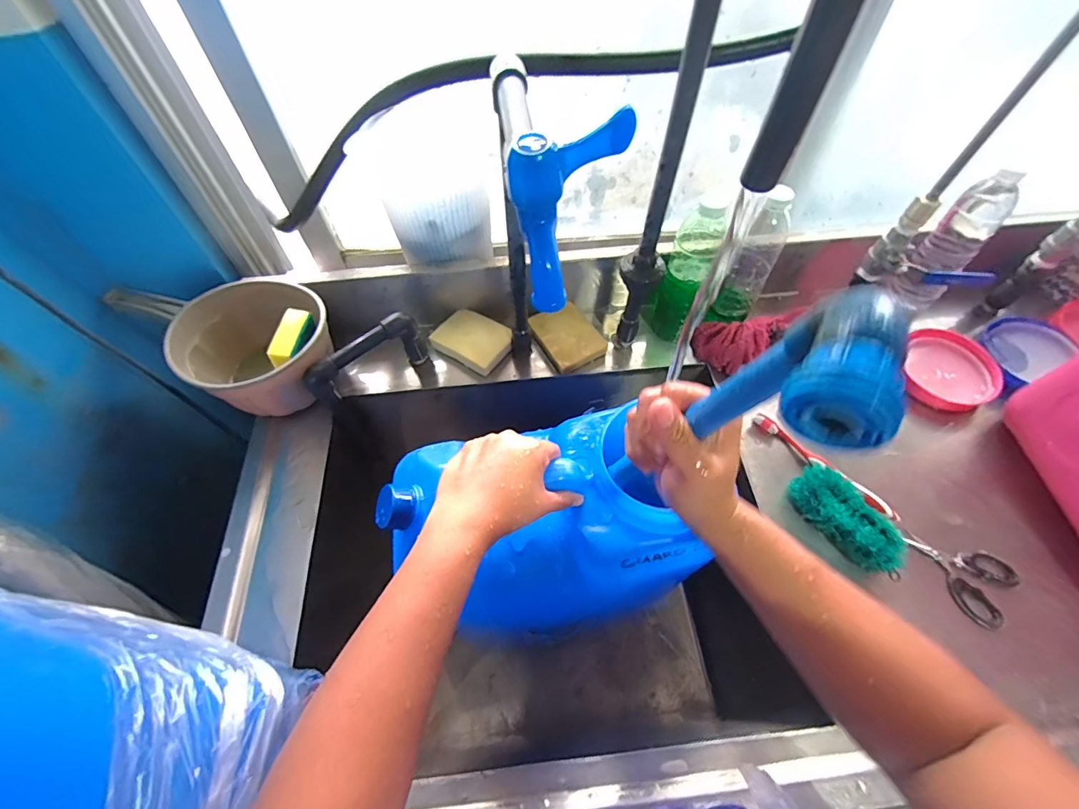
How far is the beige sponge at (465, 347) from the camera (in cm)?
64.8
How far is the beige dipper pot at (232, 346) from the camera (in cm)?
61.0
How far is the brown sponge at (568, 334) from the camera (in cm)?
65.1
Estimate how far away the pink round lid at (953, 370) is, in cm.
61.1
